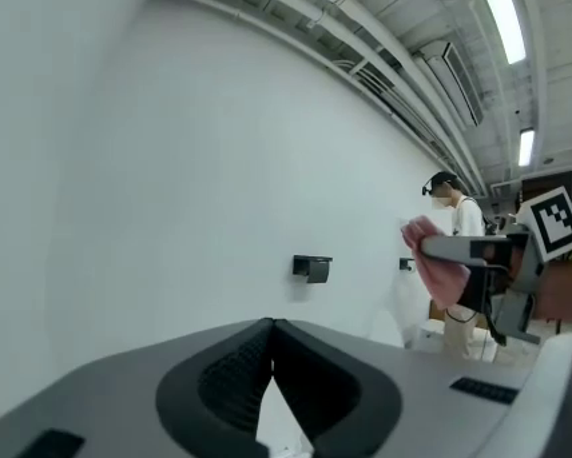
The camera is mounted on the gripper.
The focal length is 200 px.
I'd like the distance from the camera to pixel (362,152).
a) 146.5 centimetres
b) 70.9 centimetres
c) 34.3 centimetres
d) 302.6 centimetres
a) 146.5 centimetres
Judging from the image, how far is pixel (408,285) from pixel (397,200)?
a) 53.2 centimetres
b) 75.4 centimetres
b) 75.4 centimetres
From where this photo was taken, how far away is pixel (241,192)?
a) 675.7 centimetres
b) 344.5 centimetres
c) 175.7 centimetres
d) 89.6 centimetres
d) 89.6 centimetres
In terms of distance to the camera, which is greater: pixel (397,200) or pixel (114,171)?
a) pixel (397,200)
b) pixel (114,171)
a) pixel (397,200)
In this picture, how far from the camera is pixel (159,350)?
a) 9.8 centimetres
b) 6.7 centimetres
b) 6.7 centimetres
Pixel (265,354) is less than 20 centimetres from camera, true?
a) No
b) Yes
b) Yes
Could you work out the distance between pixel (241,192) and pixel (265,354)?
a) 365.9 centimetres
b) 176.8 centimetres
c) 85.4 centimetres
c) 85.4 centimetres
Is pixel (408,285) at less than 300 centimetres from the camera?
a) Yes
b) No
a) Yes
